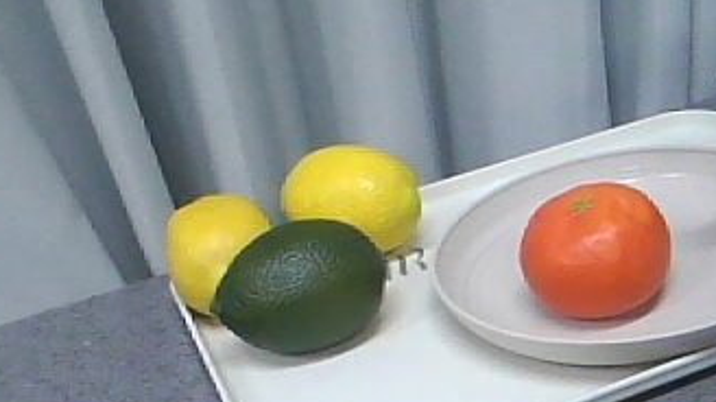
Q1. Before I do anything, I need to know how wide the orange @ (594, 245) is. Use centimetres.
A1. Around 7.0 cm, I'd say.

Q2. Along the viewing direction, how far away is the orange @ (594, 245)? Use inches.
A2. Depth: 19.3 in.

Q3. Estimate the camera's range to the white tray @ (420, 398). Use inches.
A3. About 19.5 in.

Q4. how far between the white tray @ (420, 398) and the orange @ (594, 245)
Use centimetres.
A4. They're about 10.7 cm apart.

